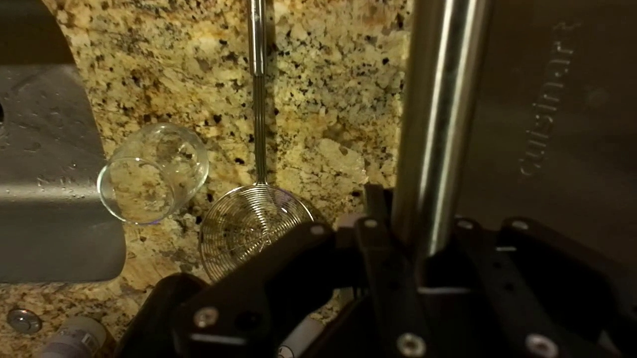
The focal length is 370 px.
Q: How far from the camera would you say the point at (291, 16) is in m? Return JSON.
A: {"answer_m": 0.362}
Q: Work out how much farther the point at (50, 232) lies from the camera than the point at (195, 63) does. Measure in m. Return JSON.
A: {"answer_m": 0.255}
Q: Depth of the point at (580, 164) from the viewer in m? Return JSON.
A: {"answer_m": 0.353}
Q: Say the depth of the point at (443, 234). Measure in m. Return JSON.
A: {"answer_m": 0.117}
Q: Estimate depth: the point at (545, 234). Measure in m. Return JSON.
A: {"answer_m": 0.119}
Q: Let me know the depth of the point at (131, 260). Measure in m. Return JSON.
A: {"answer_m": 0.494}
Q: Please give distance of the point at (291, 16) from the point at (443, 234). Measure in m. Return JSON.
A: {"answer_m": 0.312}
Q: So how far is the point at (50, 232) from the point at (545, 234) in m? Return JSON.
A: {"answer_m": 0.758}
